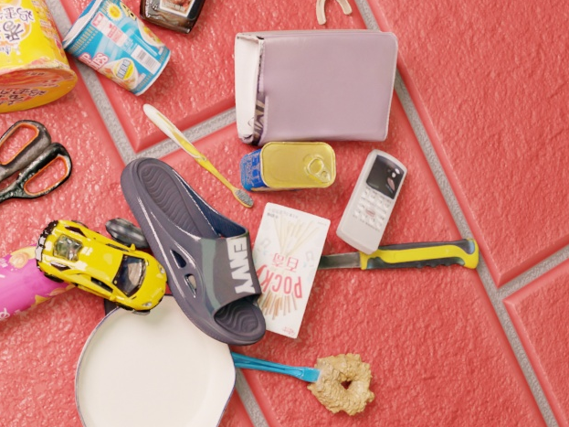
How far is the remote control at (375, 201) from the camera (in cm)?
112.4
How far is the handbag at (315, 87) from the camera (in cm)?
108.4
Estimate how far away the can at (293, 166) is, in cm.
107.4
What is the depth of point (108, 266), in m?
0.920
